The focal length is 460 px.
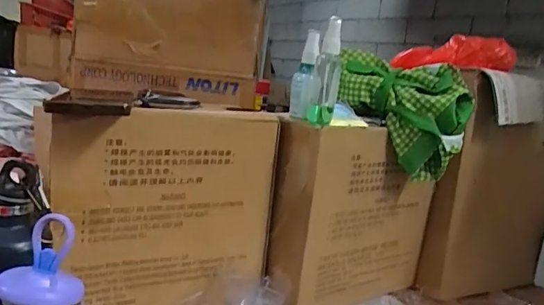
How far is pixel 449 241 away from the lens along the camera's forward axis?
0.758 m

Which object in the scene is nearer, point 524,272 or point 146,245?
point 146,245

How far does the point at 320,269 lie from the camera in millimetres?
635

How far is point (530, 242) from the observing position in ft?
2.821

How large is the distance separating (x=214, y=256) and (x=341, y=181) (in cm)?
20.1

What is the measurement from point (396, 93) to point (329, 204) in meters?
0.192

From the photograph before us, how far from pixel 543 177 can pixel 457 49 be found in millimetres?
292

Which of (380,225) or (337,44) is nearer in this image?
(337,44)

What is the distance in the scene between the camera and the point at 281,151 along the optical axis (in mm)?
632

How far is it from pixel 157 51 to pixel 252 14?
0.175 metres

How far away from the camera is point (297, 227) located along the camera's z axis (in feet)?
2.050

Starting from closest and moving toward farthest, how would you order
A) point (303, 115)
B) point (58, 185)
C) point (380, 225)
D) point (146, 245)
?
point (58, 185) → point (146, 245) → point (303, 115) → point (380, 225)

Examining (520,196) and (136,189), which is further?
(520,196)

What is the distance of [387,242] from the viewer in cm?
72.4

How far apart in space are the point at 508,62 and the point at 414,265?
0.378 m

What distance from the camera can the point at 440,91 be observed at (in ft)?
2.085

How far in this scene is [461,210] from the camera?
2.488 feet

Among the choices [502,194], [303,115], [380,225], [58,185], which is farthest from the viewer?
[502,194]

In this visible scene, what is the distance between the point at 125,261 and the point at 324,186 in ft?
0.884

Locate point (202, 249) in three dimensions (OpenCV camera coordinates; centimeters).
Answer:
(-9.2, 12.9, 60.7)

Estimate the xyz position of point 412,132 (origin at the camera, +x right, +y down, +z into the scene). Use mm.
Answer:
(197, -29, 640)

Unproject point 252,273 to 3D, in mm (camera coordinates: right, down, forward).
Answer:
(-28, 172, 648)

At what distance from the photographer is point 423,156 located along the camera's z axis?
0.643 meters
